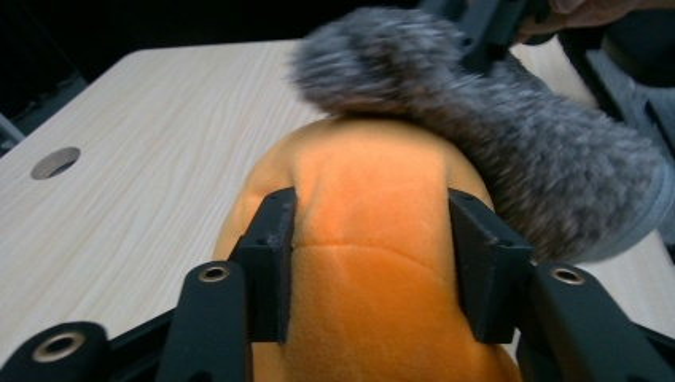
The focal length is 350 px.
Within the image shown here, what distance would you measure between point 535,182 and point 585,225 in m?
0.021

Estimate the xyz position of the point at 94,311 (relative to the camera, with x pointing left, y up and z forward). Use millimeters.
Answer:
(167, -83, 236)

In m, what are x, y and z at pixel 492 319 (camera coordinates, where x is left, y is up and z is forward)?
(-0.034, -0.028, 0.075)

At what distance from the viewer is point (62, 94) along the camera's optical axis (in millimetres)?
1856

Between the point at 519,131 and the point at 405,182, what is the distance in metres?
0.049

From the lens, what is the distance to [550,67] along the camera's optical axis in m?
0.339

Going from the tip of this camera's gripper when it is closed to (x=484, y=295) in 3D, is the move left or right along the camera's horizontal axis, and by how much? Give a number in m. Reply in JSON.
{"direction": "right", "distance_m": 0.022}

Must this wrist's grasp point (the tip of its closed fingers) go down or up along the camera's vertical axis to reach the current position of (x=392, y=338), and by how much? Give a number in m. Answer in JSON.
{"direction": "down", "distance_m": 0.026}

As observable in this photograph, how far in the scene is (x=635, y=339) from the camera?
0.052 m

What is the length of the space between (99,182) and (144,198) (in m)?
0.065

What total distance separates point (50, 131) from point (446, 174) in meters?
0.496

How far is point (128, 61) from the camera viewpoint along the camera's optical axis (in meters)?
0.513

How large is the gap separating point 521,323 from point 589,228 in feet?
0.204

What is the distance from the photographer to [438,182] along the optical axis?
93mm

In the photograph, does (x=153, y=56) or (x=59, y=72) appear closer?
(x=153, y=56)

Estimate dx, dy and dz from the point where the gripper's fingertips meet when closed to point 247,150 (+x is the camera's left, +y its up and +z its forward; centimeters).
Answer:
(9.4, 4.6, 21.1)

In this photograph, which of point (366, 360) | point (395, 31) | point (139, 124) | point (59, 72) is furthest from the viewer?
point (59, 72)

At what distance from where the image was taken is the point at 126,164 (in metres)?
0.341

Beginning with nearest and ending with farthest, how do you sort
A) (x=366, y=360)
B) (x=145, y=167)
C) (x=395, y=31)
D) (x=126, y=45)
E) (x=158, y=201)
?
1. (x=366, y=360)
2. (x=395, y=31)
3. (x=158, y=201)
4. (x=145, y=167)
5. (x=126, y=45)

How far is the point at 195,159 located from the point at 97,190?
0.308 feet

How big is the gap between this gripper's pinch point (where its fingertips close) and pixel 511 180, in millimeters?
52

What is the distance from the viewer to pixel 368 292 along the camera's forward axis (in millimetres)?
82

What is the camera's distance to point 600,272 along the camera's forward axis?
0.199m

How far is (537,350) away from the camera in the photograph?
6.8 centimetres

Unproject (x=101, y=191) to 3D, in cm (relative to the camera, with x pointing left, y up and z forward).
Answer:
(22.0, 0.0, 31.9)

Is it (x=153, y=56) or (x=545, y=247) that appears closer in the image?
(x=545, y=247)

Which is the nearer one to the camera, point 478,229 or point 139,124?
point 478,229
